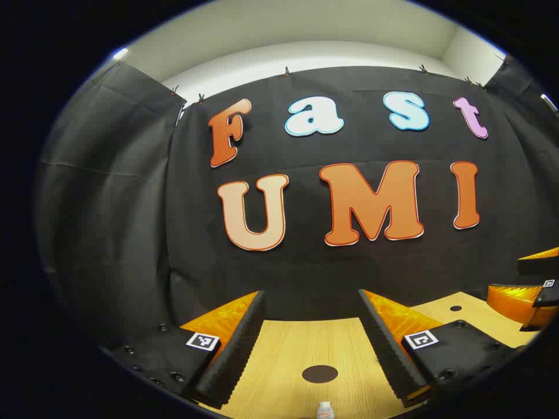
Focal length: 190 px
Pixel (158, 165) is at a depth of 843 mm.
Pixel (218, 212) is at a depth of 780 mm.
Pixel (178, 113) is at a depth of 1015 mm.
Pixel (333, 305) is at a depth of 592 mm.
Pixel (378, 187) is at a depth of 590 mm.
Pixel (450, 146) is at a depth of 504 mm.
